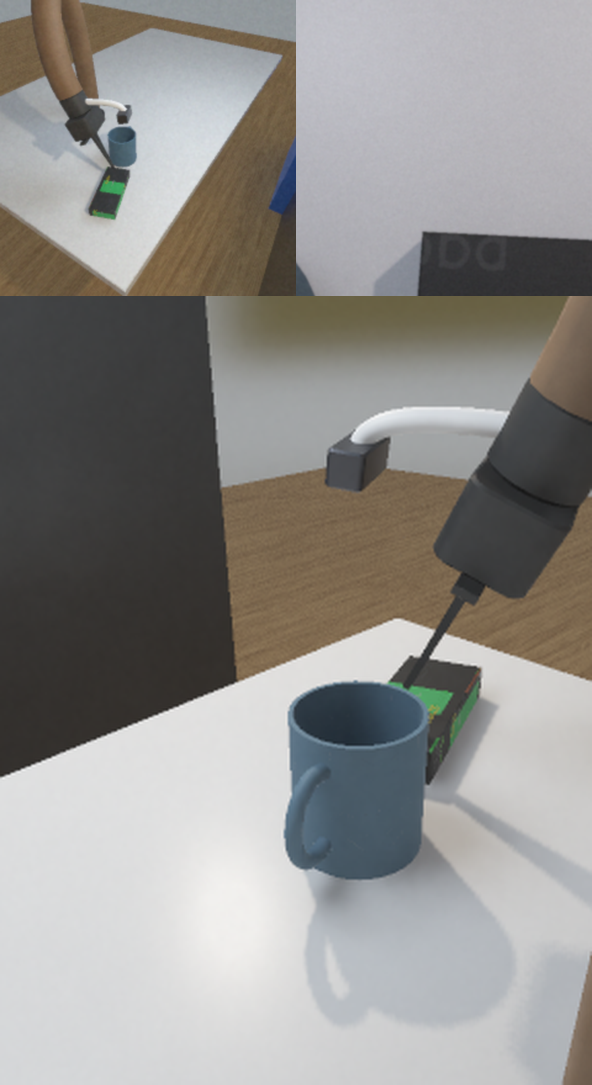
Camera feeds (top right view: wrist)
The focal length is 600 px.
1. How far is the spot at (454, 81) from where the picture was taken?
Close to 8.2in.
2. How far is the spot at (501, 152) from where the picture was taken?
Close to 8.1in.
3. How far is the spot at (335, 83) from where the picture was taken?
Close to 8.3in.
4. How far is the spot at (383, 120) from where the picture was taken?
Close to 8.2in.
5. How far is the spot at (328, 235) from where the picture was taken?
Close to 8.0in.
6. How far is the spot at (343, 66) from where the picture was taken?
Close to 8.4in.
